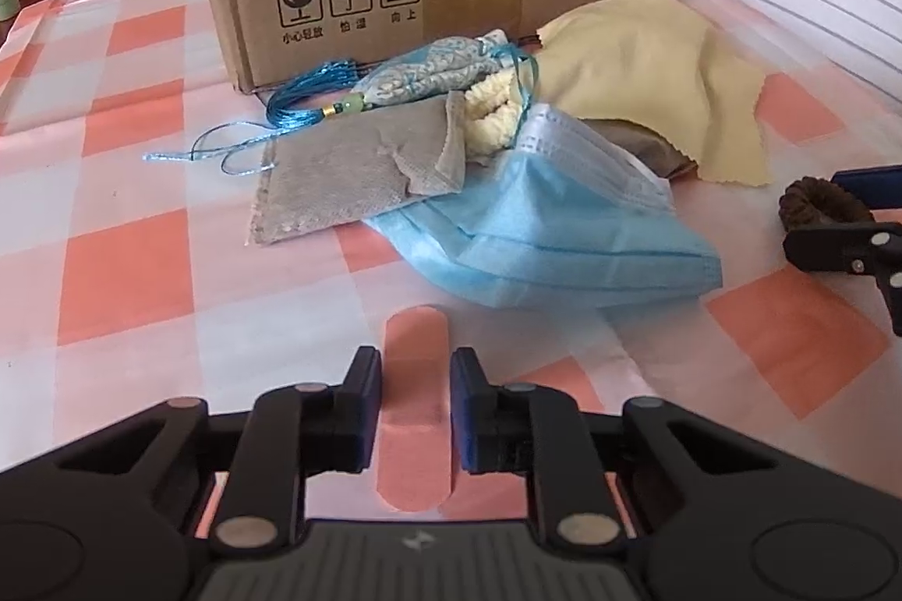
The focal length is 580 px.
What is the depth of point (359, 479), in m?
0.143
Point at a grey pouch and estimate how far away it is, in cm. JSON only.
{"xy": [359, 176], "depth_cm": 20.7}
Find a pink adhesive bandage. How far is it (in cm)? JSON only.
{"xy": [415, 387], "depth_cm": 15.3}
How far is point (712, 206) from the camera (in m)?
0.217
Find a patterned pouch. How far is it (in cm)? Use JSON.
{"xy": [433, 75], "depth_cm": 23.7}
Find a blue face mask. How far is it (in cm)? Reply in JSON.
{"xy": [550, 223], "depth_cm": 15.2}
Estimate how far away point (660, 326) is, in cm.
17.6
